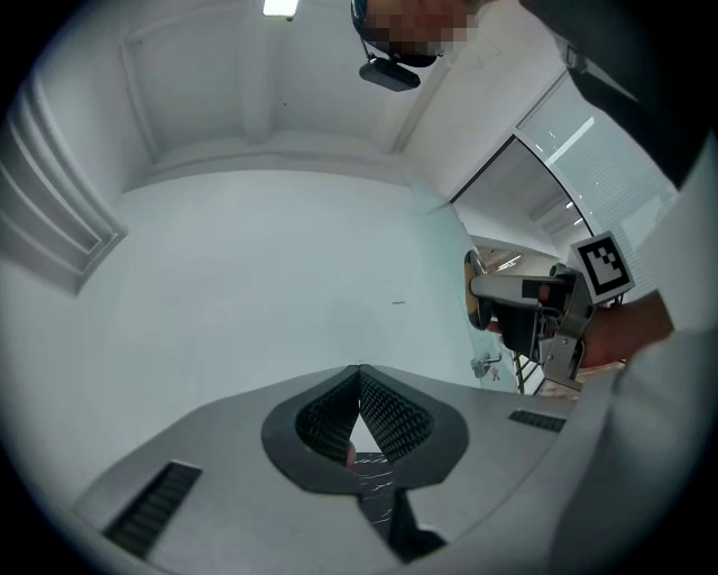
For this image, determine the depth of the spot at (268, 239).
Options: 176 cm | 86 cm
86 cm
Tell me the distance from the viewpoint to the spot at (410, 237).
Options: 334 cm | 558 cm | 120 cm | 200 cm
120 cm
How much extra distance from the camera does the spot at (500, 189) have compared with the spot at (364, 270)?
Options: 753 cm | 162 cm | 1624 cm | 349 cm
162 cm
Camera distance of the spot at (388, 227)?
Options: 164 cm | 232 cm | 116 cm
116 cm
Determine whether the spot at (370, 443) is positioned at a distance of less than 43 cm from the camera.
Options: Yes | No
No
